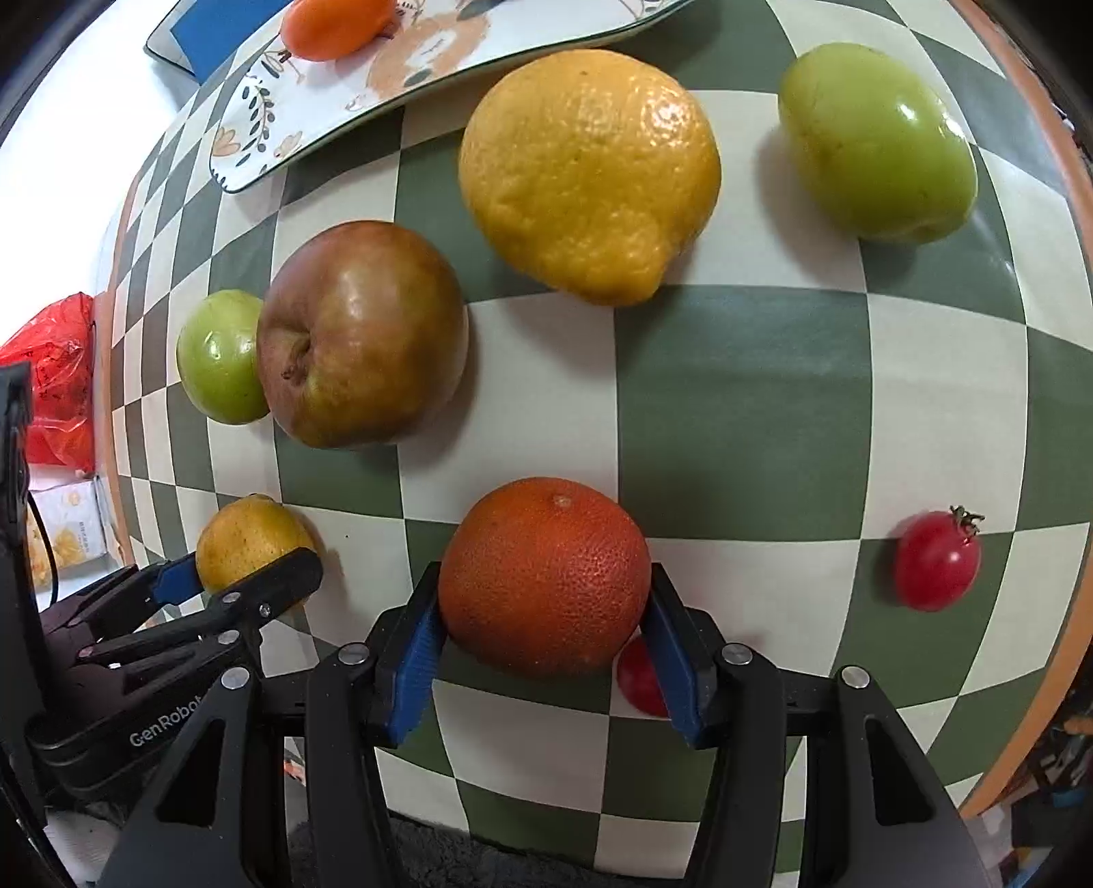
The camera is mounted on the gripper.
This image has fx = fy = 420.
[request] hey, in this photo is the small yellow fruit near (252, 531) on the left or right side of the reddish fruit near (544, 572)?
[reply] left
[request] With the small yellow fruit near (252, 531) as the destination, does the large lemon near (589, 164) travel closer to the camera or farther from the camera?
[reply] farther
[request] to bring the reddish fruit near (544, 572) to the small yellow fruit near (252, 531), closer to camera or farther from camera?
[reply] farther
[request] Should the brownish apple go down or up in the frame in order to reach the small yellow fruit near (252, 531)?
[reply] down
